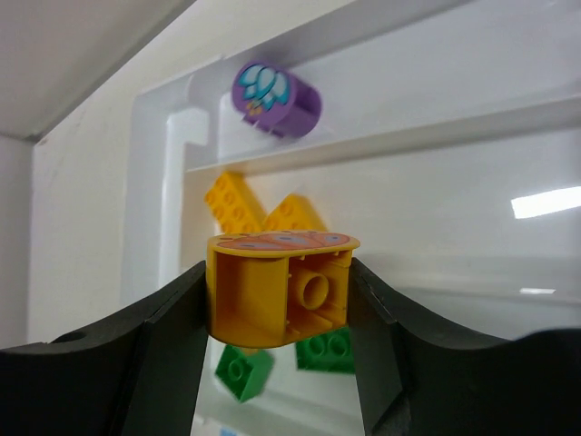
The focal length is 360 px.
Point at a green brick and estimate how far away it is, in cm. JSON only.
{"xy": [242, 372], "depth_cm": 24.8}
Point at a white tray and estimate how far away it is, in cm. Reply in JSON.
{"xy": [450, 120], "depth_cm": 16.7}
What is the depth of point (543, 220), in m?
0.168
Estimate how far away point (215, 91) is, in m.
0.308
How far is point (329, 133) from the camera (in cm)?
24.6
